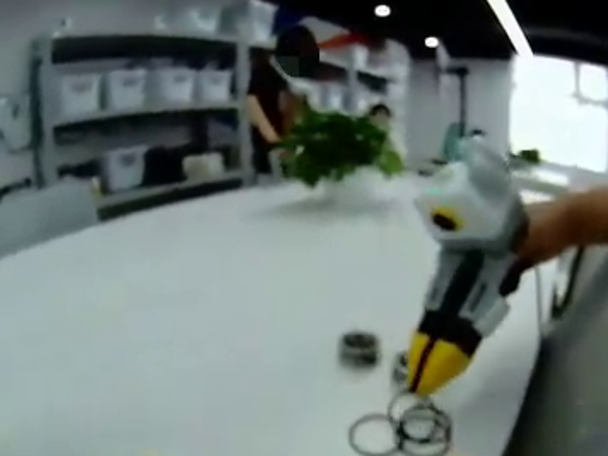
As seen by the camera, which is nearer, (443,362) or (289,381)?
(443,362)

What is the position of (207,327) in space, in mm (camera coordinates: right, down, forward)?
(-117, 117, 416)

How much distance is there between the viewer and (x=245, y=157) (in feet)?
8.758

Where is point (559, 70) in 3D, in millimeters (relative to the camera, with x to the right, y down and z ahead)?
(3545, -2475, 3925)

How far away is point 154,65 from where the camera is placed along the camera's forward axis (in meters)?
2.526

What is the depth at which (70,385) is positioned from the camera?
29.7 centimetres

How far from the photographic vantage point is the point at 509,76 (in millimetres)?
4454

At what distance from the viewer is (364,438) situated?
24.2 centimetres

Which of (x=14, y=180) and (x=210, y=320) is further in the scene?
(x=14, y=180)

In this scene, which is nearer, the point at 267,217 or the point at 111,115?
the point at 267,217

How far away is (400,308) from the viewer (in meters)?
0.452

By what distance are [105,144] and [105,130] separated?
0.349ft

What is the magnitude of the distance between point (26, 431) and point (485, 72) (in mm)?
5978

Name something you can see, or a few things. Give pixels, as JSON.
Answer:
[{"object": "rings", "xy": [403, 431]}]

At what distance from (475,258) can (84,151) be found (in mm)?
2744

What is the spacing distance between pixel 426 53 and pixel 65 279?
5714mm

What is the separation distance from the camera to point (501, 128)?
467.7cm

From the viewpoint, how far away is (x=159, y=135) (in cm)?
276.8
